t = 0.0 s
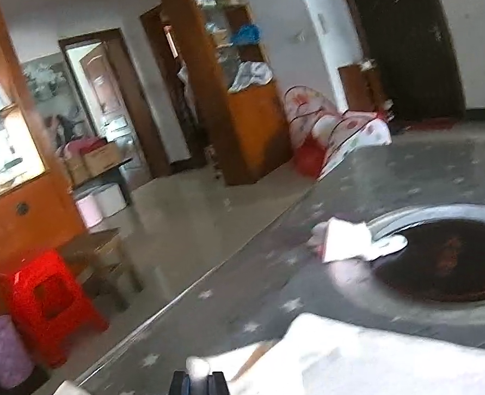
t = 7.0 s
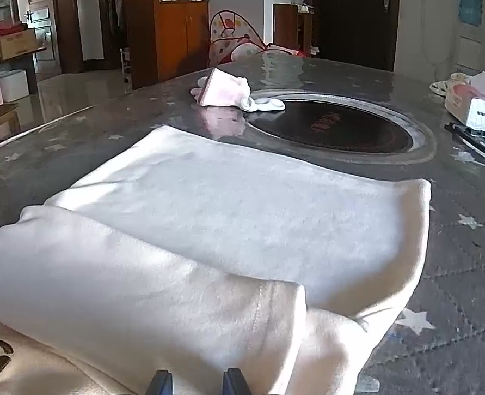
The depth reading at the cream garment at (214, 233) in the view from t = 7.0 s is 0.28 m.
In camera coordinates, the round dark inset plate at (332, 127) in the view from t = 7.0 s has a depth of 0.53 m.
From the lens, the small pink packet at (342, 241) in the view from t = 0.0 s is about 0.54 m away.
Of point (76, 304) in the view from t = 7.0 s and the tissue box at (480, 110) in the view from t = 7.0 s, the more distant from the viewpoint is the tissue box at (480, 110) in the view from t = 7.0 s.
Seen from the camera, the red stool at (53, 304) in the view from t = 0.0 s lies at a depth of 1.74 m.
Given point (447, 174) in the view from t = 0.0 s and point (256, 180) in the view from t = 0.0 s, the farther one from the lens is point (256, 180) in the view from t = 0.0 s.
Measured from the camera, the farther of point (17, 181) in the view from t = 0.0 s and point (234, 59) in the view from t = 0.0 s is point (234, 59) in the view from t = 0.0 s.
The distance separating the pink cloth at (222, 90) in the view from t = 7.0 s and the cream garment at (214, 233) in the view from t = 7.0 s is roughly 0.34 m.
